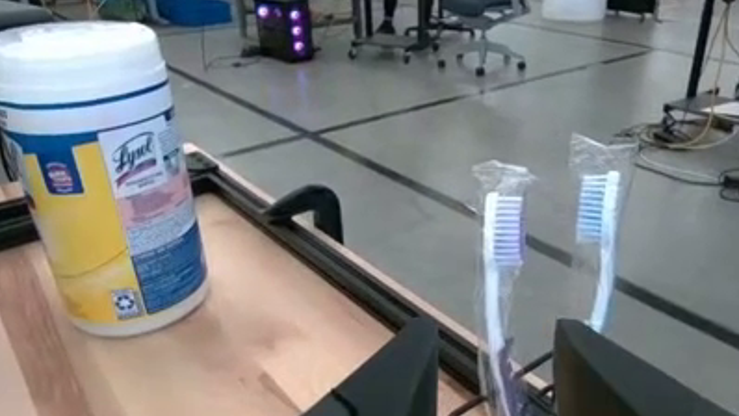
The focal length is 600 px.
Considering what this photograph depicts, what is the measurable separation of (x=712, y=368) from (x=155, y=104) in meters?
1.66

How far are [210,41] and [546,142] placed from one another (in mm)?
3599

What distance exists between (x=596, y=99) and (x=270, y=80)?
227.6 cm

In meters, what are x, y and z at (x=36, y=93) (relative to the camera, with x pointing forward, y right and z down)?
(0.390, -0.199, -0.068)

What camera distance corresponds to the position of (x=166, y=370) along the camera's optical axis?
1.420 feet

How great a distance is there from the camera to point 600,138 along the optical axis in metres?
3.21

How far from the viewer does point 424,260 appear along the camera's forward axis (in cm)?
218.0

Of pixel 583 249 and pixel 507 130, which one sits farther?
pixel 507 130

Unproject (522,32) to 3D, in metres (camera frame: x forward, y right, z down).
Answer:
(5.646, 1.451, -1.651)

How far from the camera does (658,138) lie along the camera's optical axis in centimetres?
315.4

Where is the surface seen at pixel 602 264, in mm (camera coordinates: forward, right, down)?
(245, 99, 24)

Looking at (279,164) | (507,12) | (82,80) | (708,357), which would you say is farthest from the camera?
(507,12)

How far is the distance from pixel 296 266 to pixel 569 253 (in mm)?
1811

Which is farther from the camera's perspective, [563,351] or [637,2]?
[637,2]

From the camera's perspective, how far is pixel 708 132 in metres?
3.13

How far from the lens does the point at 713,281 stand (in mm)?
1946

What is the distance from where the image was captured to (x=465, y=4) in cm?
435.3

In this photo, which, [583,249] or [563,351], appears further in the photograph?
[583,249]

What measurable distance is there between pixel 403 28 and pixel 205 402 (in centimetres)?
531.0

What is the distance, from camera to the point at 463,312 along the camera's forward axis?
6.176 ft

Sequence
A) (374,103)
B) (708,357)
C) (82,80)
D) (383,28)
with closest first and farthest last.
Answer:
(82,80) → (708,357) → (374,103) → (383,28)

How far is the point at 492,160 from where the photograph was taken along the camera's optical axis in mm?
2989

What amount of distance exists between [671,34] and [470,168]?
3.54m
